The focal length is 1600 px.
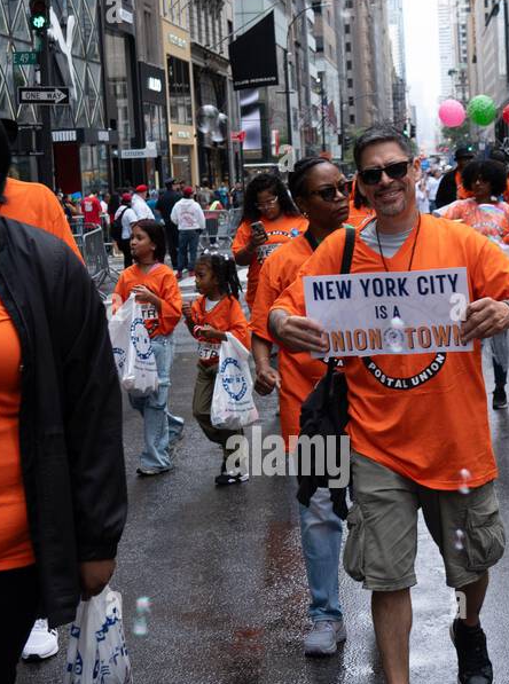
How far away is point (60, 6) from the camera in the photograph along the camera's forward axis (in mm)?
45753

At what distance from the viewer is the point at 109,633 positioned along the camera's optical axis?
4.17 meters

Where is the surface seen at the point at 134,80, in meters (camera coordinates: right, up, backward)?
(-4.37, 9.49, -60.03)

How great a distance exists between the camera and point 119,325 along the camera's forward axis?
10.6m

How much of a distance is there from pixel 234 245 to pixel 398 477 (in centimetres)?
449

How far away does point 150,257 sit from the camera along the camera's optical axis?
1142cm

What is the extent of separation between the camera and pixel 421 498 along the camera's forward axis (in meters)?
5.68

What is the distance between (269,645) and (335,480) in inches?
64.9

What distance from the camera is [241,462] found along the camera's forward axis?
39.6 feet

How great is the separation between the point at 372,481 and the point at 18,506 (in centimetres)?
204

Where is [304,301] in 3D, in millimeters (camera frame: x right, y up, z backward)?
(177, 140, -5708)

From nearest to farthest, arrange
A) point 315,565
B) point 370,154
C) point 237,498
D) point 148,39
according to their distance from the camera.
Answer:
point 370,154
point 315,565
point 237,498
point 148,39

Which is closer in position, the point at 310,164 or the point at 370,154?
the point at 370,154

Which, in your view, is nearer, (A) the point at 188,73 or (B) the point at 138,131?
(B) the point at 138,131

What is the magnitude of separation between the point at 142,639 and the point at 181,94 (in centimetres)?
6664

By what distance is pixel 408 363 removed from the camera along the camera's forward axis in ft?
18.1

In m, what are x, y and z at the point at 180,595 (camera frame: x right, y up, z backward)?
(-0.39, -1.32, -8.28)

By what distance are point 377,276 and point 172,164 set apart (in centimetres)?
6461

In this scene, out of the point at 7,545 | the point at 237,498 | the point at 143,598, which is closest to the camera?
the point at 7,545

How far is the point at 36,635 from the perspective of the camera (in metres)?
7.10

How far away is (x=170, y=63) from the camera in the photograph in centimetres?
7080

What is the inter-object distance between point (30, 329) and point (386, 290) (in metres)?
1.96
